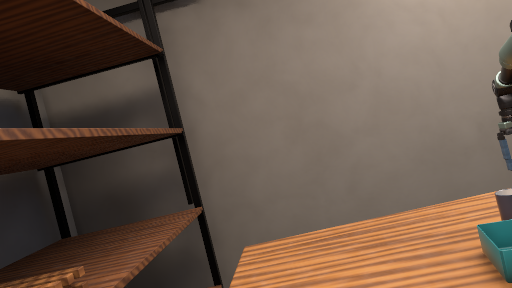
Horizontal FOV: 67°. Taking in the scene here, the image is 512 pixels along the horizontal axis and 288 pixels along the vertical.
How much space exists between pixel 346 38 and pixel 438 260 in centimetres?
189.2

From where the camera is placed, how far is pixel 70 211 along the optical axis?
283.7 centimetres

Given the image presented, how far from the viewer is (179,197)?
9.115 ft

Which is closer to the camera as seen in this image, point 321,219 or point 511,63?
point 511,63

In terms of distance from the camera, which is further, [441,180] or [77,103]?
[77,103]

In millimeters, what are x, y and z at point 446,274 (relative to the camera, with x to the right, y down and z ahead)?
(469, 321, 960)

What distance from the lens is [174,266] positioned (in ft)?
9.193

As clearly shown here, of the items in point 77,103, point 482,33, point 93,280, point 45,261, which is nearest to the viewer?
point 93,280

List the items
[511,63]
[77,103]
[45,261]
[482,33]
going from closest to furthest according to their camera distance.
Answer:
[511,63], [45,261], [482,33], [77,103]

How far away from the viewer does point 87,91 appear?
280.4cm

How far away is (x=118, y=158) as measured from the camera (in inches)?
110.42

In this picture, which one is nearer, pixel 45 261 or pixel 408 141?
pixel 45 261

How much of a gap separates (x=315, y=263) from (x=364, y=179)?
152.0 centimetres

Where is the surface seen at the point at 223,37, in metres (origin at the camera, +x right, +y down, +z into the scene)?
(-0.225, -0.739, 2.705)

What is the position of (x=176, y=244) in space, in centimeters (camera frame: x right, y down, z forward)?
(-56.9, 72.0, 279.4)

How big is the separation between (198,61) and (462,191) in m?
1.999

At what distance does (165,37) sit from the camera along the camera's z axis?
2740 mm

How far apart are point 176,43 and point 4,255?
1.664 metres

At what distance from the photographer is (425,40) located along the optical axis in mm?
2592

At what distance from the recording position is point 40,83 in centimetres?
238.1

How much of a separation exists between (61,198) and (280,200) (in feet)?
4.748

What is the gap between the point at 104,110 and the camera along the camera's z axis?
110.20 inches

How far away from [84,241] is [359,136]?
183.0cm
